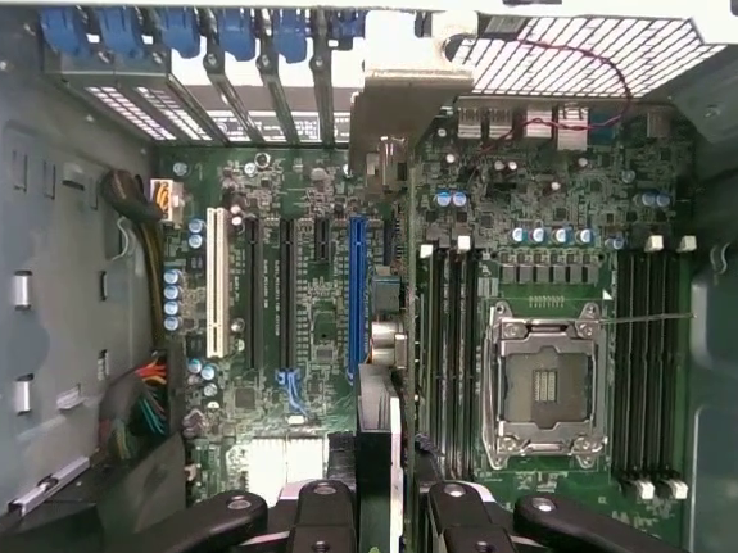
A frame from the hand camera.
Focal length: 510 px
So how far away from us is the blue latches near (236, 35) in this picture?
18.0 cm.
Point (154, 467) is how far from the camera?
23.7 cm.
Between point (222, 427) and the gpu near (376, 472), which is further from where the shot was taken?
Point (222, 427).
